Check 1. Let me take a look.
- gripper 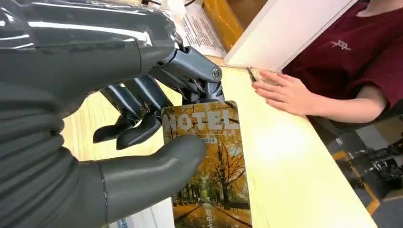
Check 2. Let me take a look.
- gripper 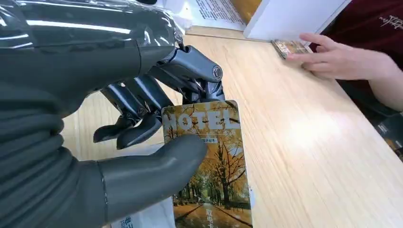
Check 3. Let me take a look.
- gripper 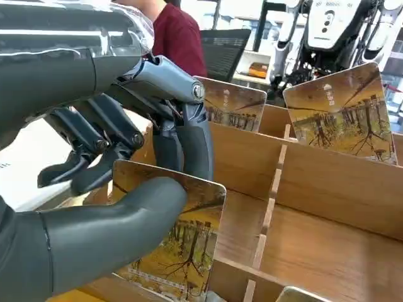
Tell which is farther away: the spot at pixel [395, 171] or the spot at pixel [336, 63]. the spot at pixel [336, 63]
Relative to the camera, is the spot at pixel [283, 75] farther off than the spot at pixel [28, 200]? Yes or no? yes
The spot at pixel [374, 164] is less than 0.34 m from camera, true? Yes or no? yes
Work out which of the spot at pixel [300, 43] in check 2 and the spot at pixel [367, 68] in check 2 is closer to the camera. the spot at pixel [367, 68] in check 2
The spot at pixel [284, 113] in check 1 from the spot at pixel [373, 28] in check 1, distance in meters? 0.304 m
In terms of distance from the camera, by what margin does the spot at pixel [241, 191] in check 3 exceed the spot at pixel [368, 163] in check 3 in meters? 0.039 m
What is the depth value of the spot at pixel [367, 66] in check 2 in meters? 0.376 m
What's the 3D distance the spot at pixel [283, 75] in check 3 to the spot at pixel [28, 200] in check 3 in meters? 1.591 m
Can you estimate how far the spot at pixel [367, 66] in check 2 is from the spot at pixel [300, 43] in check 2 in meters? 0.137 m
